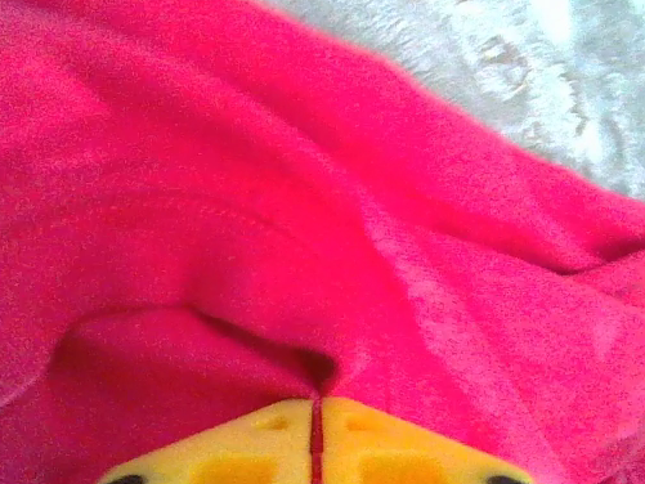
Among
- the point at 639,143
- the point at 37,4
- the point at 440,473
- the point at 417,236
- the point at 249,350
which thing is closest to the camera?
the point at 440,473

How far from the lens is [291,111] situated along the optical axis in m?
0.116

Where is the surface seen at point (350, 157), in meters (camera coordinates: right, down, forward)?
(0.007, -0.021, 0.125)

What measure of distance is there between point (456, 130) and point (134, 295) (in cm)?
9.1

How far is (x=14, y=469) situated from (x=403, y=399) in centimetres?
8.9

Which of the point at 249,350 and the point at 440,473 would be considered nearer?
the point at 440,473

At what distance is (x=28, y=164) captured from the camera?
92 millimetres

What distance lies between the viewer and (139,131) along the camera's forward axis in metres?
0.101

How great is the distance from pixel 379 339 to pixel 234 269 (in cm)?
4.1

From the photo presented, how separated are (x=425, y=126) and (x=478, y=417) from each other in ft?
0.266

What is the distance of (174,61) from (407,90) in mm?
58

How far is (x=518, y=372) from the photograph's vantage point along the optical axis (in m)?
0.161

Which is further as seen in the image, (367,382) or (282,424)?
(367,382)

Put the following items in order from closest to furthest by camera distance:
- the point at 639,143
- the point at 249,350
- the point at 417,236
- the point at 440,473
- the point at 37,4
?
1. the point at 440,473
2. the point at 37,4
3. the point at 249,350
4. the point at 417,236
5. the point at 639,143

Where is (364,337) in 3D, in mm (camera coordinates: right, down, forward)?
(10, 23, 124)

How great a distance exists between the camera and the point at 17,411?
0.097 metres

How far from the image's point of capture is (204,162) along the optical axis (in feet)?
0.352

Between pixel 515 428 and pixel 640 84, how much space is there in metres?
0.131

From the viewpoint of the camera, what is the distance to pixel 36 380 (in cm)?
9.9

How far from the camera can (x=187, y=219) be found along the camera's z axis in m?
0.107

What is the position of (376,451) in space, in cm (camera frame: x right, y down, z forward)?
(0.8, 2.9, 7.1)

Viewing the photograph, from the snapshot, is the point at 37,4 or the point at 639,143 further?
the point at 639,143

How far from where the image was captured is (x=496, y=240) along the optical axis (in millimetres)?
156
